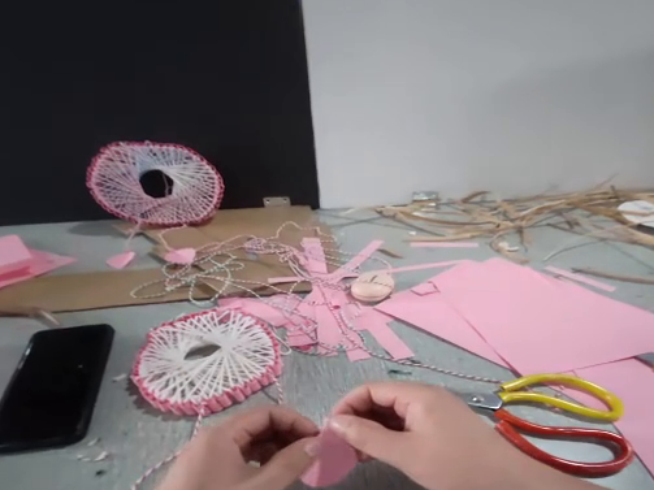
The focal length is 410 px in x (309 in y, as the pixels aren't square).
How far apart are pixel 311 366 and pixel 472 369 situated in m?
0.164

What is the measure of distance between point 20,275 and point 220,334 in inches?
14.74

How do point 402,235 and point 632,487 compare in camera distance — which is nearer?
point 632,487

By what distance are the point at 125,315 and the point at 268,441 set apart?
0.334m

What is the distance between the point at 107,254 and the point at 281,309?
351 mm

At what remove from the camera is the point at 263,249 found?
0.667 meters

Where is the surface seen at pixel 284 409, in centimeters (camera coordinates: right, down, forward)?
(-2.8, 13.7, 24.1)

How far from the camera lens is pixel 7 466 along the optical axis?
11.85 inches

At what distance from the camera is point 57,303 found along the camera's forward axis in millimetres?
532

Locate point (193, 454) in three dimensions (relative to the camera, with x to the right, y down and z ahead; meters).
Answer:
(-0.075, 0.150, 0.201)

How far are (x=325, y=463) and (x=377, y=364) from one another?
18.0 cm

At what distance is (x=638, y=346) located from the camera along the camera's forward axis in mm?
397

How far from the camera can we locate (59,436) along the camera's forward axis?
1.046 ft

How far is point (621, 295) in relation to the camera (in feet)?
1.664

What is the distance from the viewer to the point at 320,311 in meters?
0.490

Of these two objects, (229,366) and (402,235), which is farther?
(402,235)

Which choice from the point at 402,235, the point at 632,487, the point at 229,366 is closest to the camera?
the point at 632,487

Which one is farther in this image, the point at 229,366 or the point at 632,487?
the point at 229,366

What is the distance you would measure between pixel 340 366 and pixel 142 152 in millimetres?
576

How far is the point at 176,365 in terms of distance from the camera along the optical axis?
38.5 cm

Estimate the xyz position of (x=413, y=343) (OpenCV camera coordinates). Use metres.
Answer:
(0.094, 0.139, 0.424)

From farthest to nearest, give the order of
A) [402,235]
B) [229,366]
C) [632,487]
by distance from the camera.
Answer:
[402,235] > [229,366] > [632,487]

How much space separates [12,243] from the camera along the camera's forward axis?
0.743 metres
